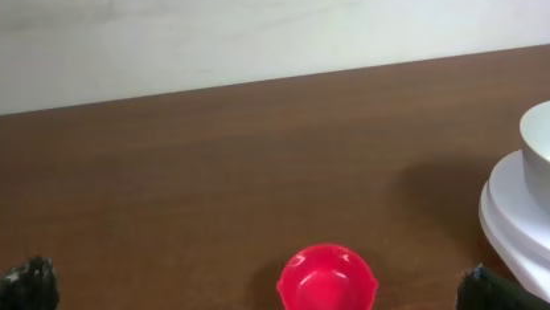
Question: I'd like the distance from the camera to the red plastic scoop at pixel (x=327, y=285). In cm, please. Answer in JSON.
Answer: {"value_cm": 28.6}

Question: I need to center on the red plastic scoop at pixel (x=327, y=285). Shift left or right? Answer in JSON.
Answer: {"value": "right"}

